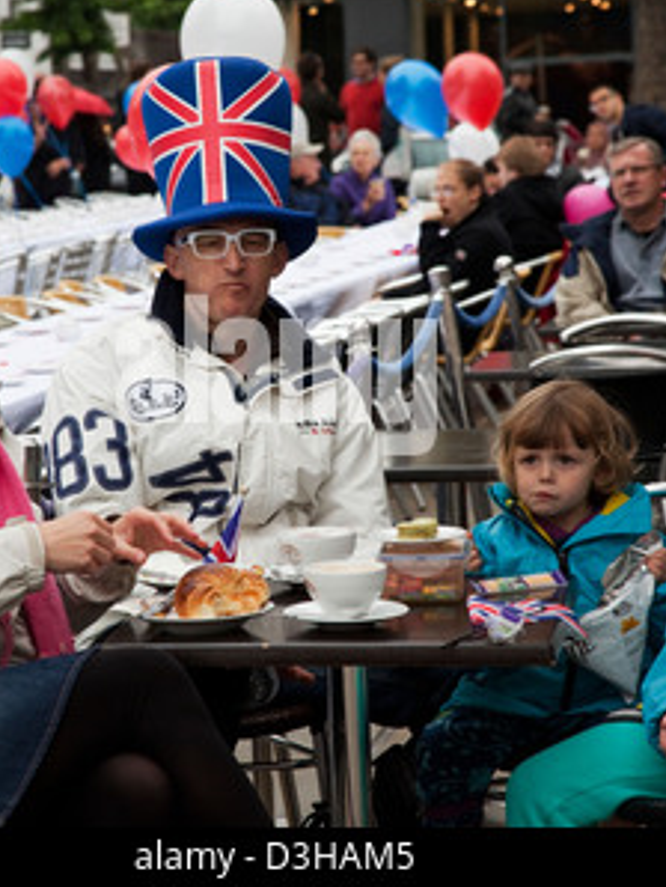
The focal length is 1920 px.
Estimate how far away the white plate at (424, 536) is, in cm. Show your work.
Endpoints: (380, 535), (467, 533)
Actual size ≈ 16.3 cm
Size in the image = √((467 - 380)² + (535 - 533)²) = 87 px
Depth = focal length · actual size / size in the image = 1920 · 16.3 / 87 = 359.7 cm
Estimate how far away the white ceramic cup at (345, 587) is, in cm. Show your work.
Endpoints: (304, 579), (385, 579)
Actual size ≈ 13.7 cm
Size in the image = 385 - 304 = 81 px
Depth = focal length · actual size / size in the image = 1920 · 13.7 / 81 = 324.7 cm
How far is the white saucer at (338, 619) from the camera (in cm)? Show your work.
Endpoints: (283, 614), (410, 610)
Actual size ≈ 21.8 cm
Size in the image = √((410 - 283)² + (614 - 610)²) = 127 px
Depth = focal length · actual size / size in the image = 1920 · 21.8 / 127 = 329.6 cm
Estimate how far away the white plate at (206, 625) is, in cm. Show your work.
Endpoints: (137, 617), (266, 613)
Actual size ≈ 22.1 cm
Size in the image = √((266 - 137)² + (617 - 613)²) = 129 px
Depth = focal length · actual size / size in the image = 1920 · 22.1 / 129 = 328.9 cm
